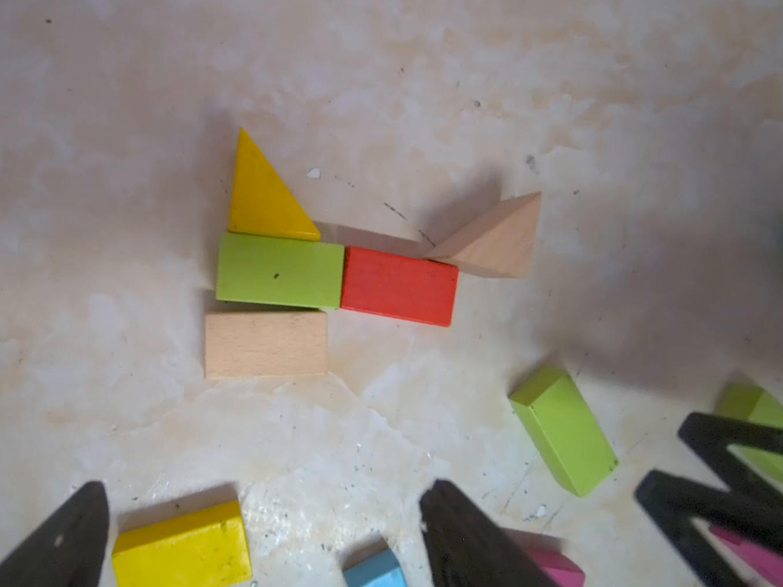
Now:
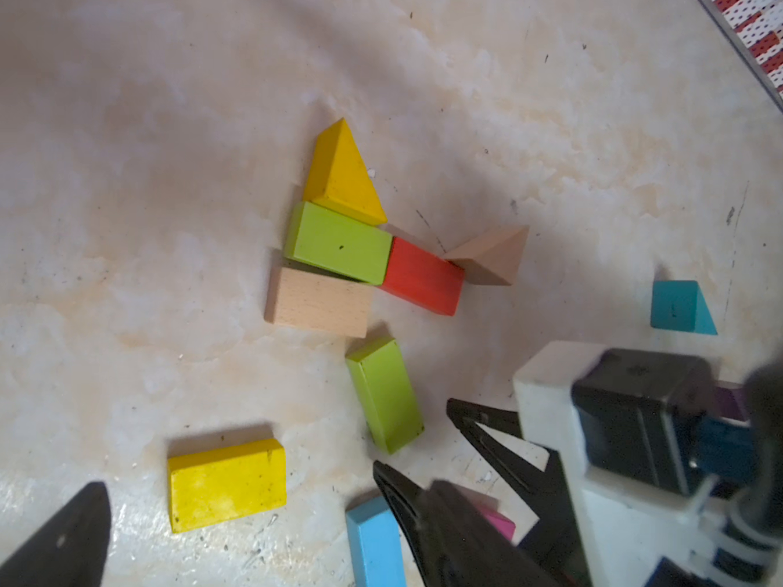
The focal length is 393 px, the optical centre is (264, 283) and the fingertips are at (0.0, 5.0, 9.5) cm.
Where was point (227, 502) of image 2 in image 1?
[182, 581]
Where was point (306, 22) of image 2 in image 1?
[200, 20]
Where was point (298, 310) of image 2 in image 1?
[233, 359]
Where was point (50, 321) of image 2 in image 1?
out of view
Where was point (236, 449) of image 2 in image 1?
[190, 519]
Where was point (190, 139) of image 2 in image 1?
[86, 193]
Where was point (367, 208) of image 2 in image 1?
[292, 227]
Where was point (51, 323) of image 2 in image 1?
out of view
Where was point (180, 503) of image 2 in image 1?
out of view
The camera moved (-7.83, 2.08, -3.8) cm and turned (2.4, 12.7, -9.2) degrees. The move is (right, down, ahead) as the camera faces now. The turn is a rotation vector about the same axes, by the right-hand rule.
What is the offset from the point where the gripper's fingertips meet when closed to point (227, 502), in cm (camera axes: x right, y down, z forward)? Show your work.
Same point in image 1: (182, 581)
Lens distortion: small
Without the rotation = (182, 581) rotated by (-2.4, -12.7, 9.2) degrees = (24, 611)
Disparity in x = 24 - 227 = -203 px
Pixels from centre = 24 - 264 = -240 px
Depth = (focal length × move right - pixels from centre × move ahead) / disparity = (393 × (-7.83) - (-240) × (-3.8)) / (-203) = (-3077.19 - 912) / (-203) = -3989.19 / (-203) = 19.7 cm
Right of the camera ≈ -1.8 cm
Down from the camera ≈ 10.3 cm
From the fingertips = (right, down, depth) - fingertips = (-1.8, 10.3, 19.7) - (0.0, 5.0, 9.5) = (-1.8, 5.3, 10.2) cm
Between the fingers? no
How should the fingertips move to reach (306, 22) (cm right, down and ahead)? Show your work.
Same point in image 1: (200, 20)
Lens distortion: small
Without the rotation = (200, 20) rotated by (-2.4, -12.7, 9.2) degrees = (153, 17)
Disparity in x = 153 - 306 = -153 px
Pixels from centre = 153 - 264 = -111 px
Depth = (focal length × move right - pixels from centre × move ahead) / disparity = (393 × (-7.83) - (-111) × (-3.8)) / (-153) = (-3077.19 - 421.8) / (-153) = -3498.99 / (-153) = 22.9 cm
Right of the camera ≈ 2.4 cm
Down from the camera ≈ -14.3 cm
From the fingertips = (right, down, depth) - fingertips = (2.4, -14.3, 22.9) - (0.0, 5.0, 9.5) = (2.4, -19.3, 13.4) cm
Between the fingers? no
